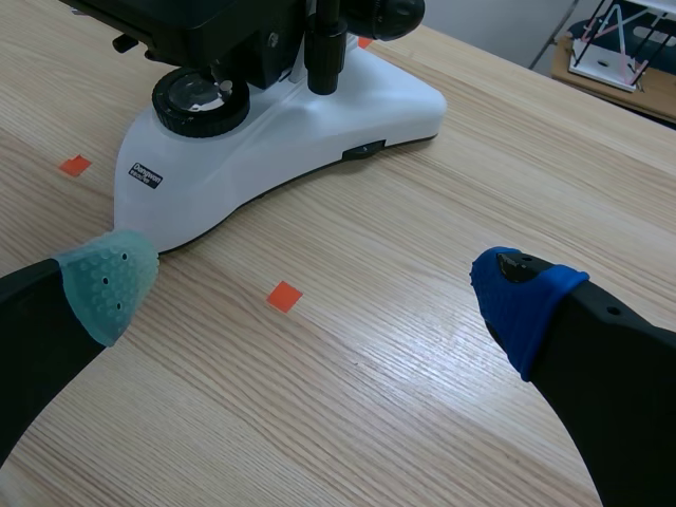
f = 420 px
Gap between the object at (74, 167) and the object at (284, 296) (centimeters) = 19.4
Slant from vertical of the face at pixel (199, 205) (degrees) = 12
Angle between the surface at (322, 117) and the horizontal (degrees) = 28
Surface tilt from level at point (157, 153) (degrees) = 32
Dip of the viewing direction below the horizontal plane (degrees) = 58
